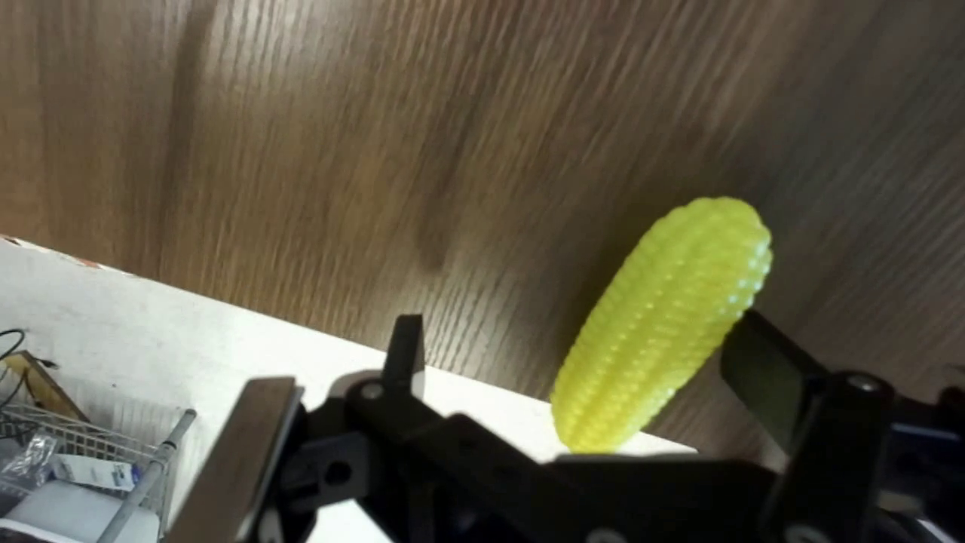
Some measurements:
Is the breadth of the cob smaller than 4.7 centimeters? (Y/N) Answer: Y
